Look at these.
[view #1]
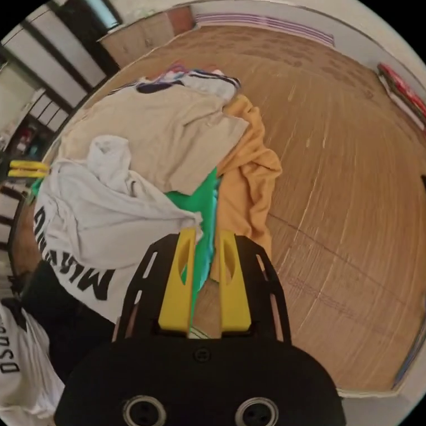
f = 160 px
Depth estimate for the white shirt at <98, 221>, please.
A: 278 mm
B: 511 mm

A: 278 mm

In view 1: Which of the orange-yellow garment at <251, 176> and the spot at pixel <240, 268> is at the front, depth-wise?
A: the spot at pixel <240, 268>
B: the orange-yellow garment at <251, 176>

A: the spot at pixel <240, 268>

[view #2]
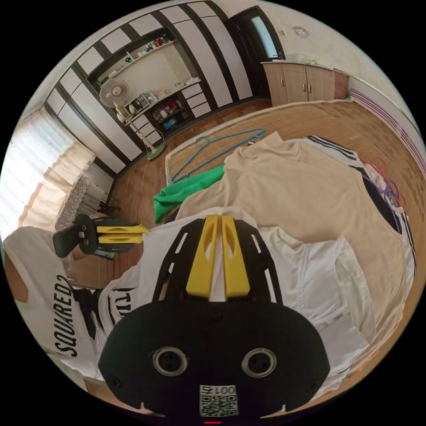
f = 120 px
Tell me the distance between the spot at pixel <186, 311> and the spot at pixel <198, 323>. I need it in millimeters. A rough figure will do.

8 mm

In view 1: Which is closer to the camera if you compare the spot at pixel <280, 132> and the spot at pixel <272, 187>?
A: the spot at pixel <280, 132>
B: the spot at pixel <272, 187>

B: the spot at pixel <272, 187>

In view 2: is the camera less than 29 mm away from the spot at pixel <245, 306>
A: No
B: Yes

A: No

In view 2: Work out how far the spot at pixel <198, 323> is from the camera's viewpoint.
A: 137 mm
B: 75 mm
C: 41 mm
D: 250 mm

C: 41 mm

